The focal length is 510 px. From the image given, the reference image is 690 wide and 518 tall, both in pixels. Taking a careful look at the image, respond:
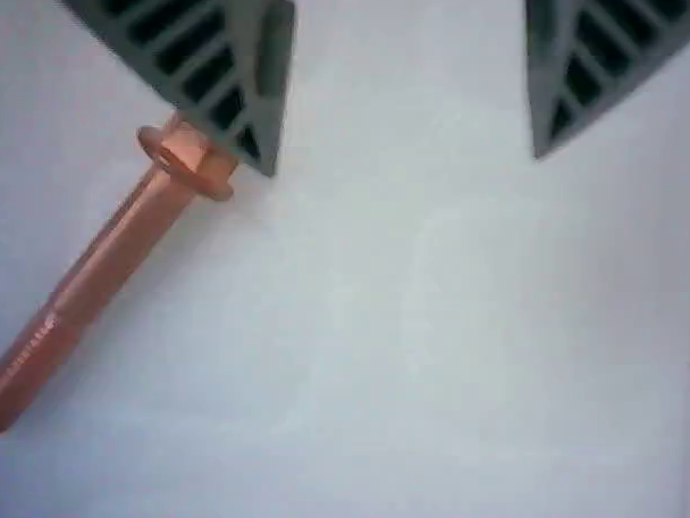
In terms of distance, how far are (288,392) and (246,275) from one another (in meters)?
0.055

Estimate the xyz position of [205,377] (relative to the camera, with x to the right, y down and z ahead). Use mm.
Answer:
(-61, 52, 225)

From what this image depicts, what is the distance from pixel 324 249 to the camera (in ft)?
0.757

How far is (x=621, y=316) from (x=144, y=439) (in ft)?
0.695

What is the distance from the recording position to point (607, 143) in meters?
0.231

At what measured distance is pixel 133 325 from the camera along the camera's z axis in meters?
0.230

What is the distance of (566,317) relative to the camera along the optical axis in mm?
221

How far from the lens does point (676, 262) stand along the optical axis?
223 millimetres

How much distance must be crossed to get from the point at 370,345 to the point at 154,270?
102 millimetres

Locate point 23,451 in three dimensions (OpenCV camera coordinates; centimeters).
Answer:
(-13.9, 8.3, 22.4)

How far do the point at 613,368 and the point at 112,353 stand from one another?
21.6cm

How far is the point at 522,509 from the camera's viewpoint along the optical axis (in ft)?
0.695

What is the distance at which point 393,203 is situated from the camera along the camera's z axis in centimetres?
23.2

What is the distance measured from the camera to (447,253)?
0.228 meters
